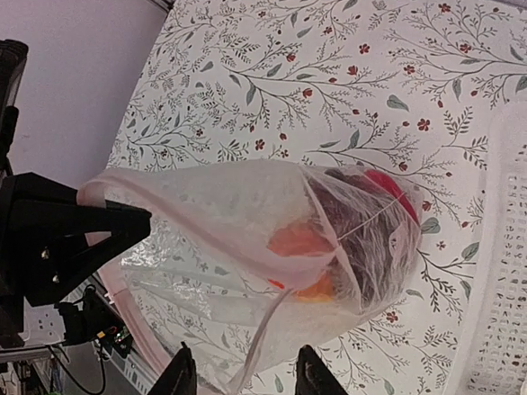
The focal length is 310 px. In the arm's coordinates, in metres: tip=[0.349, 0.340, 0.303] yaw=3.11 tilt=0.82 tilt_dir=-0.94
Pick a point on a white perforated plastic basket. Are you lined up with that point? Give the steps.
White perforated plastic basket: at (479, 361)
Spot straight below the gripper: (378, 279)
Error right in the image ≈ 0.131 m
Error up in the image ≈ -0.109 m
Image right, in the arm's axes = (cos(yaw), sin(yaw)) = (cos(3.11), sin(3.11)) = (-1.000, 0.032)
Image up, in the arm's axes = (-sin(yaw), cos(yaw)) = (-0.032, -1.000)
Move = error right * image right + error up * image up = 0.131 * (-1.000, 0.032) + (-0.109) * (-0.032, -1.000) = (-0.128, 0.113) m
Target = tip + move = (0.349, 0.340) + (-0.128, 0.113) = (0.221, 0.453) m
Length of the move = sqrt((-0.128)^2 + 0.113^2) = 0.171 m
Lined up (within 0.02 m)? 0.171 >= 0.02, so no
